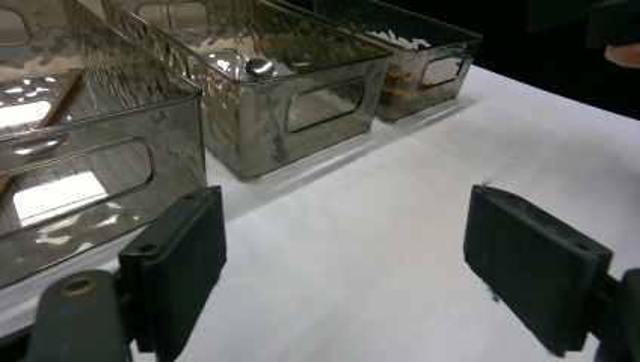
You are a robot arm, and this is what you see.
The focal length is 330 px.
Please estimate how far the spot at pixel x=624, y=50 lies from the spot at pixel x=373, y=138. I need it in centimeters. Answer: 20.9 cm.
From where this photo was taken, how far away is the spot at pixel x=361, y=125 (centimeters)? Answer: 30.6 cm.
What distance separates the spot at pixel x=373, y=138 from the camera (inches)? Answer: 12.5 in.
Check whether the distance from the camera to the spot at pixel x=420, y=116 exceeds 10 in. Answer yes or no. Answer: Yes.
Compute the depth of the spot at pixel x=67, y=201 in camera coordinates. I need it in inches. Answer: 8.0 in.
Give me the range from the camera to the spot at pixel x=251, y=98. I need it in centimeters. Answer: 20.0 cm.
